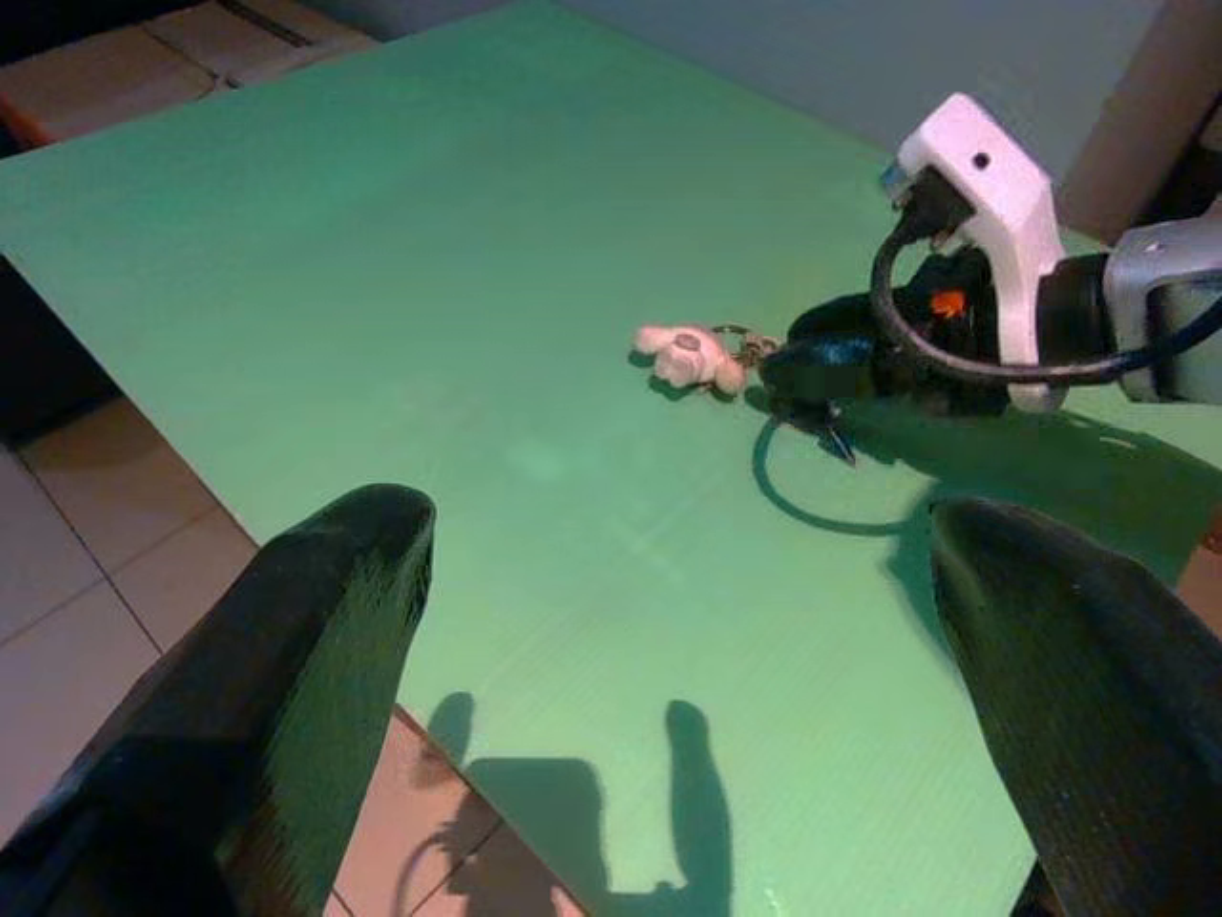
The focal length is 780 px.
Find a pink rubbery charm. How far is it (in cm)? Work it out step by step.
Pixel: (690, 354)
Endpoints: (635, 348), (739, 363)
Size in the image = √((739 - 635)² + (363 - 348)²) = 105 px
Physical size ≈ 4.9 cm
Depth = focal length · physical size / size in the image = 780 · 4.9 / 105 = 36.4 cm
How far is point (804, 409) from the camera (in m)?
0.361
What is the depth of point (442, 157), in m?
0.483
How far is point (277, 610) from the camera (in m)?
0.067
